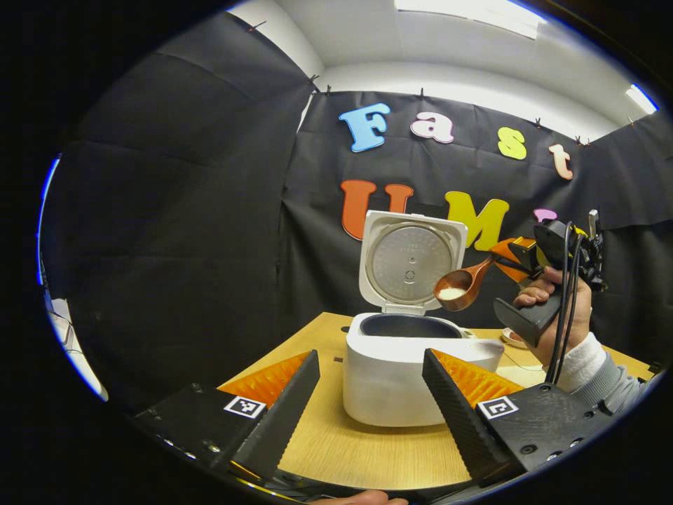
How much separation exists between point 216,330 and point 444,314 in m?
0.951

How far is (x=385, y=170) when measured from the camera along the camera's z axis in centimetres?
92.0

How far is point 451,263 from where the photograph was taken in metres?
0.432

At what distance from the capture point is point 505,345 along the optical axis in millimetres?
511

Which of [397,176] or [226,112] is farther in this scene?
[397,176]

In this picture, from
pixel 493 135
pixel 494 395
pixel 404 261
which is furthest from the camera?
pixel 493 135

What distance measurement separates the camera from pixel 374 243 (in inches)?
17.97

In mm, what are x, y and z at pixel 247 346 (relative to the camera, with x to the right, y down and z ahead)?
(-393, 435, 811)

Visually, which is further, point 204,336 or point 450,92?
point 450,92

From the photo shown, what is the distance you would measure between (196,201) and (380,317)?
66.8 cm

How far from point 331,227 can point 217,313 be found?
60.6 cm

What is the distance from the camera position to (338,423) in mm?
239

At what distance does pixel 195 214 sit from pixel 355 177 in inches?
26.76

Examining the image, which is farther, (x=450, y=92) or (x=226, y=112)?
(x=450, y=92)

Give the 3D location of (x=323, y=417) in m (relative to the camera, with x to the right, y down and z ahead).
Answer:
(-0.036, 0.279, 0.251)

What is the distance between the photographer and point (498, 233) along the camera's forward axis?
2.667ft

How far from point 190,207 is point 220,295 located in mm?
358

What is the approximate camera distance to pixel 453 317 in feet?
2.879

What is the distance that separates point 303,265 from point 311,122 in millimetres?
819

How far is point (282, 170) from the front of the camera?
36.11 inches

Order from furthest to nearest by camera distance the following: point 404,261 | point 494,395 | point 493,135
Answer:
point 493,135 → point 404,261 → point 494,395

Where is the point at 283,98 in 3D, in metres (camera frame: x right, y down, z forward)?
(-0.293, -0.799, 0.787)

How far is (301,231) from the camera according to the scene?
0.956 m
